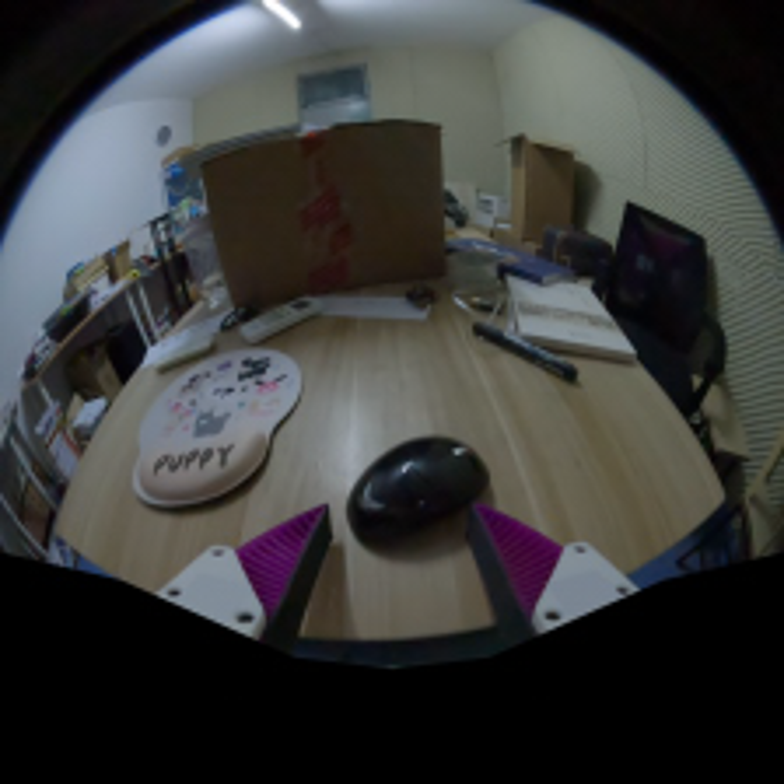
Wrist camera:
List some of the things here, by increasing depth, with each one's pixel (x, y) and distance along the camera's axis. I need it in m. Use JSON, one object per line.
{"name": "black computer mouse", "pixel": [421, 481], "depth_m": 0.180}
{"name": "black pen", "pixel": [509, 341], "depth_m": 0.347}
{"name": "white notebook", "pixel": [568, 316], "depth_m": 0.384}
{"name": "cardboard box", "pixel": [355, 204], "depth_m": 0.444}
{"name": "white remote control", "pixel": [299, 309], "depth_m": 0.455}
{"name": "blue book", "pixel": [523, 264], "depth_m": 0.543}
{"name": "cardboard box", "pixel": [540, 169], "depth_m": 1.441}

